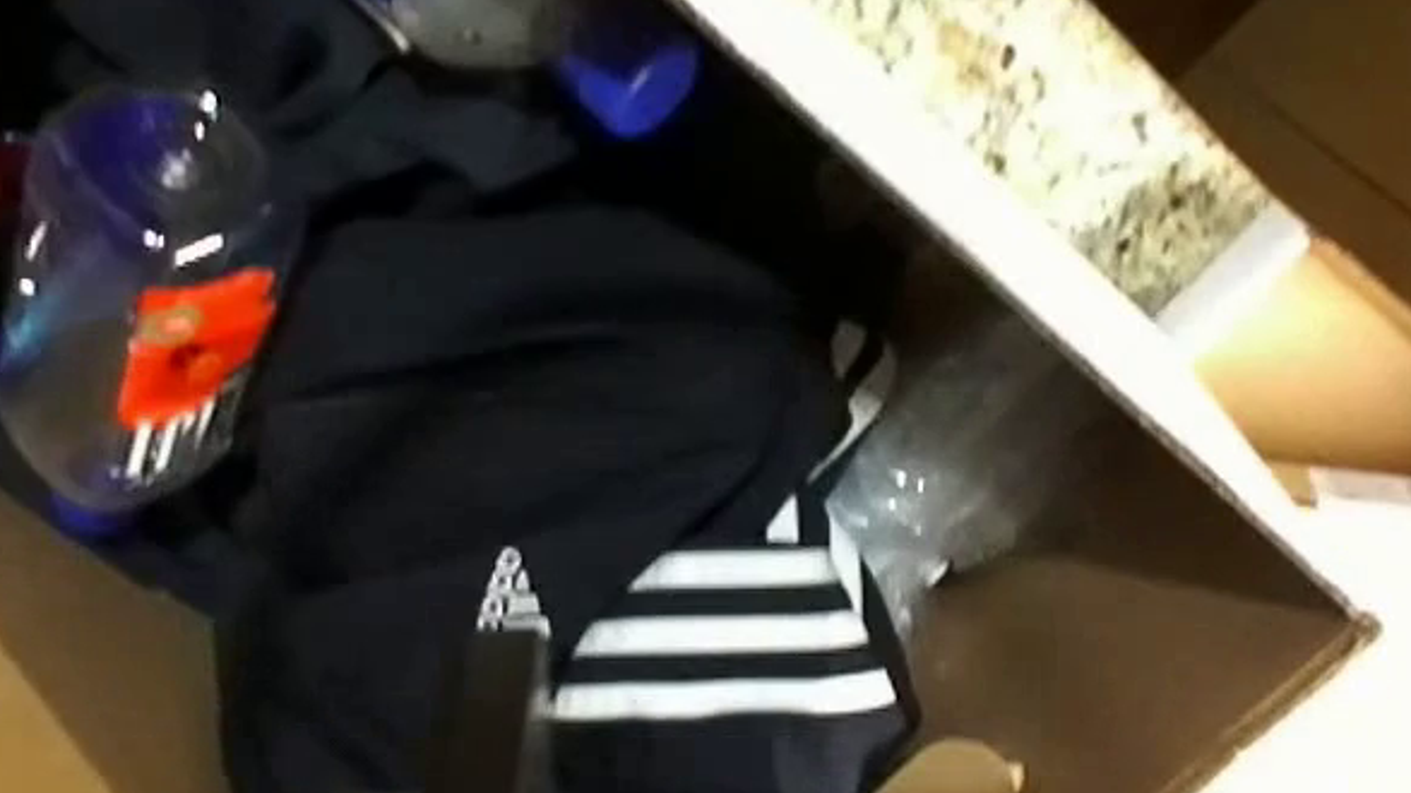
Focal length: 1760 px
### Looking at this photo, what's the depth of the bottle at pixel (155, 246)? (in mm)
461mm

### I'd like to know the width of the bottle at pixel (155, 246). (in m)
0.075m

